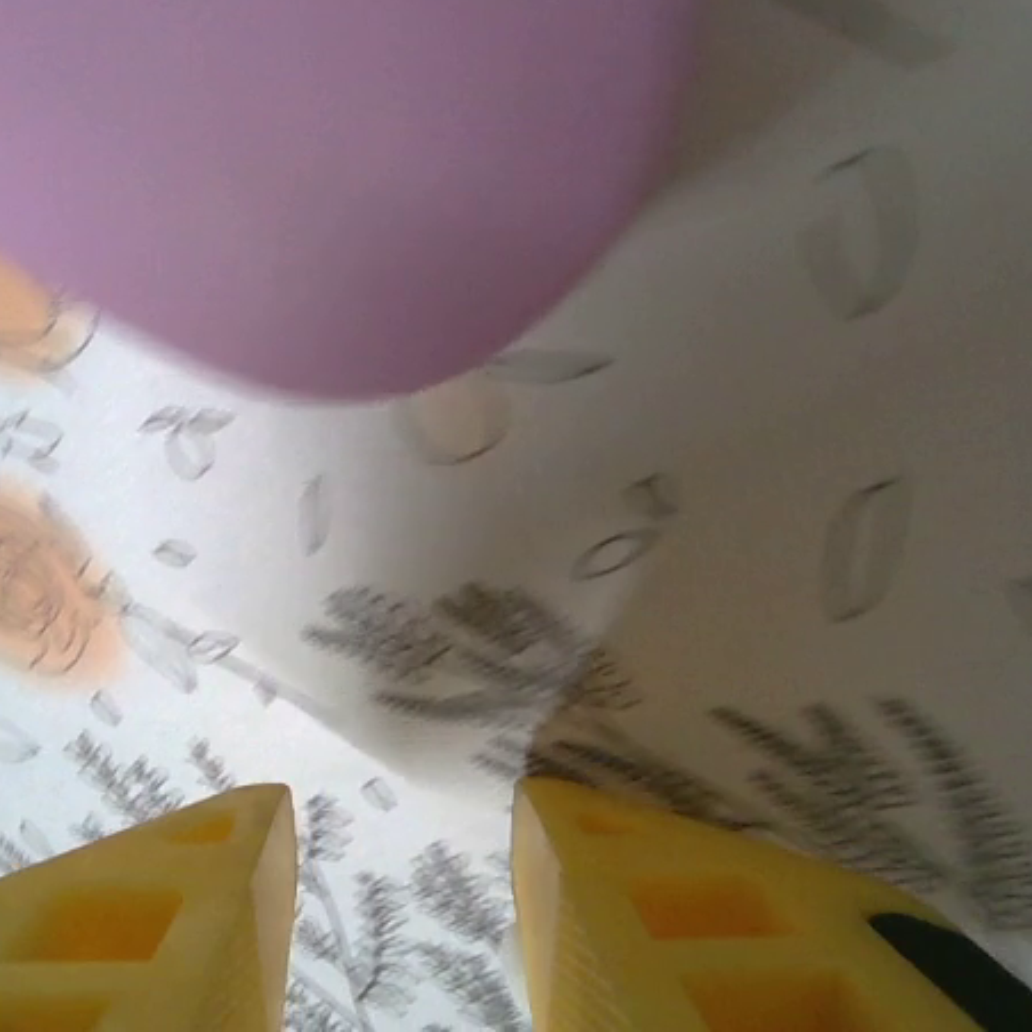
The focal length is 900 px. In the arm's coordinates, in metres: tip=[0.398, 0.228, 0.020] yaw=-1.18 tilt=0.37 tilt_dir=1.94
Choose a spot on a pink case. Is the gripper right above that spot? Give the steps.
Pink case: pixel (224, 144)
Going straight down, the gripper lands at: (423, 781)
Gap right in the image ≈ -0.002 m
Gap up in the image ≈ 0.069 m
Image right, in the arm's axes = (cos(yaw), sin(yaw)) = (cos(-1.18), sin(-1.18)) = (0.381, -0.925)
Image up, in the arm's axes = (-sin(yaw), cos(yaw)) = (0.925, 0.381)
Move = gap right × image right + gap up × image up = -0.002 × (0.381, -0.925) + 0.069 × (0.925, 0.381) = (0.063, 0.028) m
Goal = tip + move = (0.398, 0.228) + (0.063, 0.028) = (0.461, 0.256) m
Length of the move = √(0.063² + 0.028²) = 0.069 m
Lined up (within 0.02 m)? 0.069 ≥ 0.02, so no
